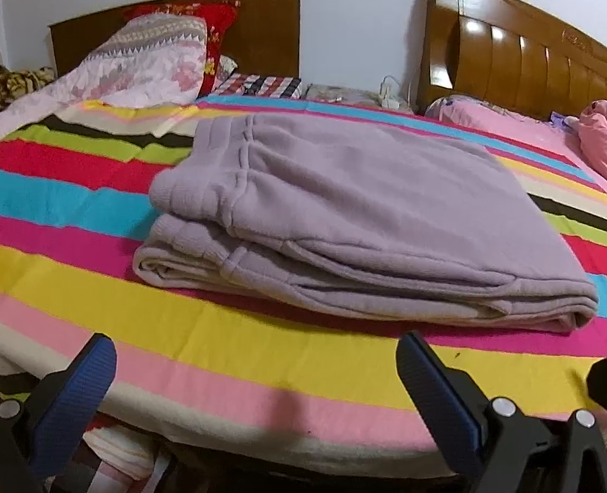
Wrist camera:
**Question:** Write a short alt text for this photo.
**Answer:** A folded piece of soft clothing lies on a colourful striped cover, with a gripper's two fingers in the foreground.

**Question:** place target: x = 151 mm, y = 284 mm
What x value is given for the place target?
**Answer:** The x value given for the place target is 151 mm.

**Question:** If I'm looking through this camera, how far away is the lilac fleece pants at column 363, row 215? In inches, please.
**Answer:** 7.6 inches

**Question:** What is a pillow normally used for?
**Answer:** A pillow is normally used to support the head while resting or sleeping.

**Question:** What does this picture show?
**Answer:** It shows a bedroom scene with a folded greyish-purple garment on a bed, wooden headboards behind it, and dark gripper fingers at the bottom.

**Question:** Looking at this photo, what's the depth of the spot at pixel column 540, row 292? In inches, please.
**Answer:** 6.7 inches

